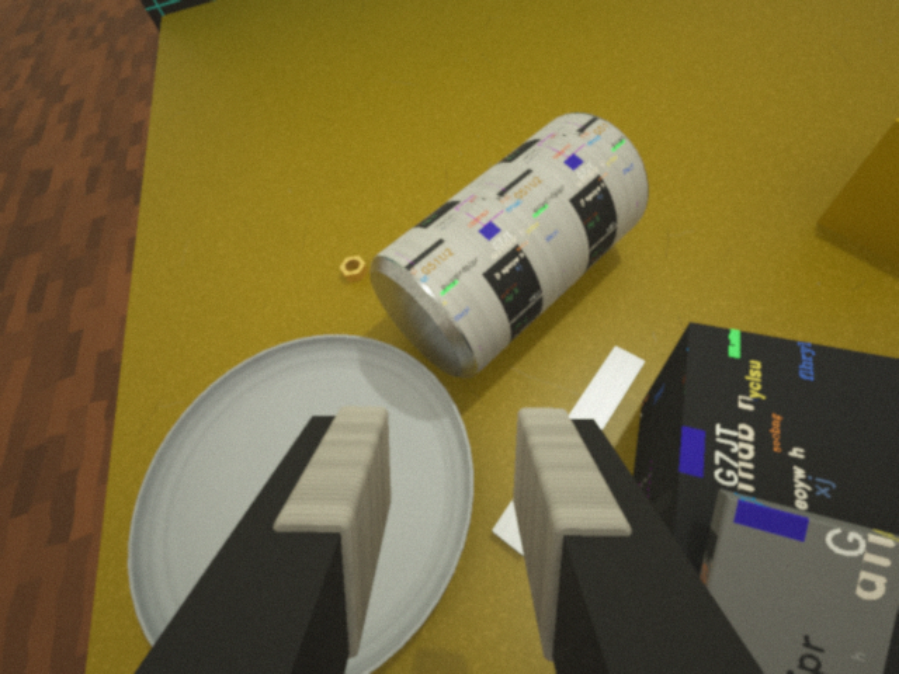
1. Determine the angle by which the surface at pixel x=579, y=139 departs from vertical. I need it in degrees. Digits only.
85
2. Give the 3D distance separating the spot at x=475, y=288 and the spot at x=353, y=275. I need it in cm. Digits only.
10.5
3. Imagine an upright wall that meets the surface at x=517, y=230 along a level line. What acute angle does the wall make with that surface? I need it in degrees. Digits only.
62
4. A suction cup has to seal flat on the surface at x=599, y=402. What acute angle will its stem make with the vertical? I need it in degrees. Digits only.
0
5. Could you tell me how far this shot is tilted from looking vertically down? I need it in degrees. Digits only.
32
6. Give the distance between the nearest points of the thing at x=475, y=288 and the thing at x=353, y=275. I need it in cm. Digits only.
3.9
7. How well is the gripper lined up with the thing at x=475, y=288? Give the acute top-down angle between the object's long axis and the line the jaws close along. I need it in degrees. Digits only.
44
